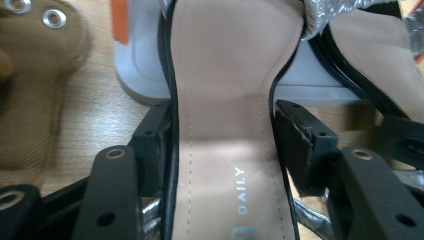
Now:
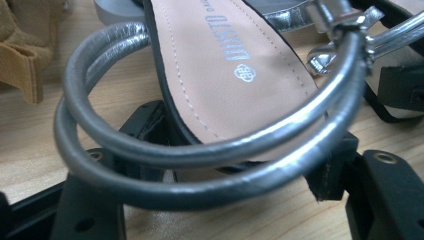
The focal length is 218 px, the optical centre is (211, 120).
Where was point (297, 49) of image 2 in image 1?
hidden
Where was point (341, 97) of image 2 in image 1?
out of view
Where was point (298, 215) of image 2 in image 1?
out of view
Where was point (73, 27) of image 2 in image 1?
[84, 85]
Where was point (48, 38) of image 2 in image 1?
[51, 125]
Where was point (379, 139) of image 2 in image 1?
out of view
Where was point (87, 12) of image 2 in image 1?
[105, 63]
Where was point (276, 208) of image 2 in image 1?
out of view
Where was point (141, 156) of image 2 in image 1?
out of view
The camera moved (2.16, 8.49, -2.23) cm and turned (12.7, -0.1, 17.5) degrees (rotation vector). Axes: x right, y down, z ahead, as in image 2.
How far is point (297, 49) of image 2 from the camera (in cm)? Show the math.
Same point in image 1: hidden, so can't triangulate
Depth ≈ 16.8 cm
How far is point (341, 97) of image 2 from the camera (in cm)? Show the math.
Same point in image 1: out of view, so can't triangulate
Depth ≈ 6.1 cm
